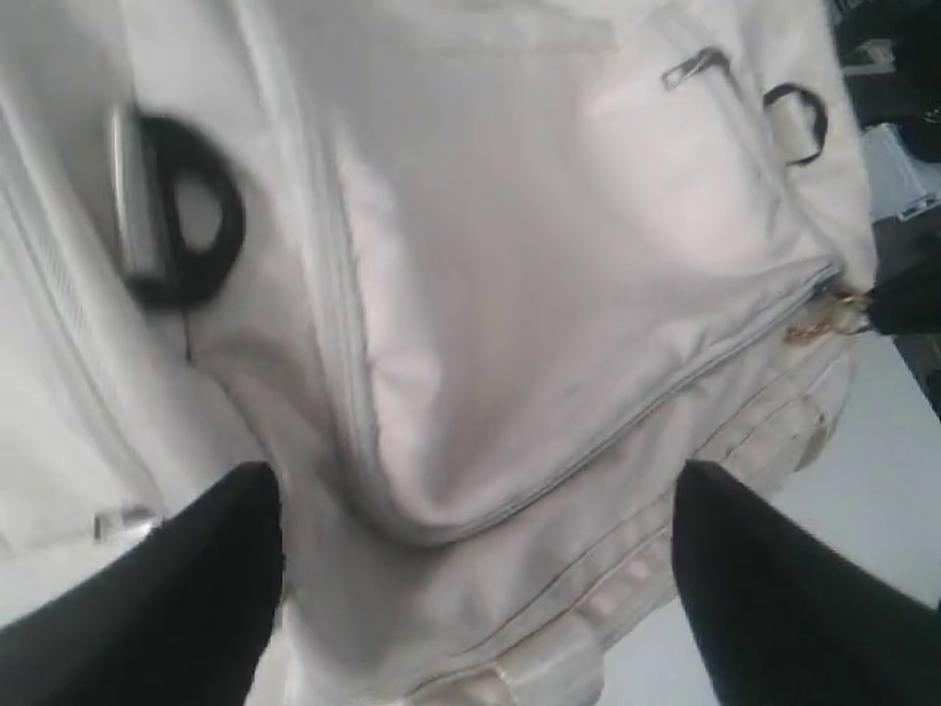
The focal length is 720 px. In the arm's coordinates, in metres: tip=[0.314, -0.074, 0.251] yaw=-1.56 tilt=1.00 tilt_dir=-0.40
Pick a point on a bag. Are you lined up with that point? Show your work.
Bag: at (556, 256)
Going straight down, the gripper lands at: (292, 595)
Error right in the picture ≈ 0.128 m
Error up in the picture ≈ 0.176 m
Picture right, in the arm's axes = (cos(yaw), sin(yaw)) = (cos(-1.56), sin(-1.56)) = (0.011, -1.000)
Picture up, in the arm's axes = (-sin(yaw), cos(yaw)) = (1.000, 0.011)
Move = error right × picture right + error up × picture up = 0.128 × (0.011, -1.000) + 0.176 × (1.000, 0.011) = (0.177, -0.126) m
New position = tip + move = (0.314, -0.074) + (0.177, -0.126) = (0.491, -0.200) m
Distance to move = √(0.177² + (-0.126)²) = 0.217 m
Lined up (within 0.02 m)? 0.217 ≥ 0.02, so no
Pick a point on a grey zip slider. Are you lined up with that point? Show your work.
Grey zip slider: at (710, 58)
Going straight down, the gripper lands at: (292, 595)
Error right in the picture ≈ 0.189 m
Error up in the picture ≈ 0.289 m
Picture right, in the arm's axes = (cos(yaw), sin(yaw)) = (cos(-1.56), sin(-1.56)) = (0.011, -1.000)
Picture up, in the arm's axes = (-sin(yaw), cos(yaw)) = (1.000, 0.011)
Move = error right × picture right + error up × picture up = 0.189 × (0.011, -1.000) + 0.289 × (1.000, 0.011) = (0.291, -0.186) m
New position = tip + move = (0.314, -0.074) + (0.291, -0.186) = (0.605, -0.260) m
Distance to move = √(0.291² + (-0.186)²) = 0.345 m
Lined up (within 0.02 m)? 0.345 ≥ 0.02, so no
